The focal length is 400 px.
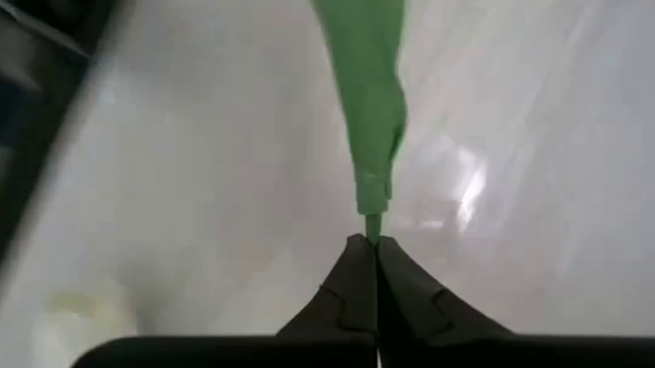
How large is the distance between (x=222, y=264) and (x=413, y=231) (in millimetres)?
83

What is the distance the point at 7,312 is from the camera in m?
0.173

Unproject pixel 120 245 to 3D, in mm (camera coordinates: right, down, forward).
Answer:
(-89, 27, 171)

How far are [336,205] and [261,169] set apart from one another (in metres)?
0.035

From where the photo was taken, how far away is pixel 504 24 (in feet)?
0.543

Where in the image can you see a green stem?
(366,78)

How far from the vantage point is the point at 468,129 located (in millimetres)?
167

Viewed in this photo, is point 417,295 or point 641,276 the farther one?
point 641,276

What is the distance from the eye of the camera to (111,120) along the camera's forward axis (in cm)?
17.0

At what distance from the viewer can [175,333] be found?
171 millimetres

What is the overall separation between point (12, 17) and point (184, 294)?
138mm

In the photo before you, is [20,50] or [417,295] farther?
[20,50]

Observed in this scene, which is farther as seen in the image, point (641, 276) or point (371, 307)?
point (641, 276)

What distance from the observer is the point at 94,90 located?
16.9 cm

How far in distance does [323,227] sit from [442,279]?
0.056 meters

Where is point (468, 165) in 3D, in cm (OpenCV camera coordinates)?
(6.0, -0.8, 16.7)

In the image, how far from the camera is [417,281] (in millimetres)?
76

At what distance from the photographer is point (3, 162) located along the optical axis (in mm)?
171
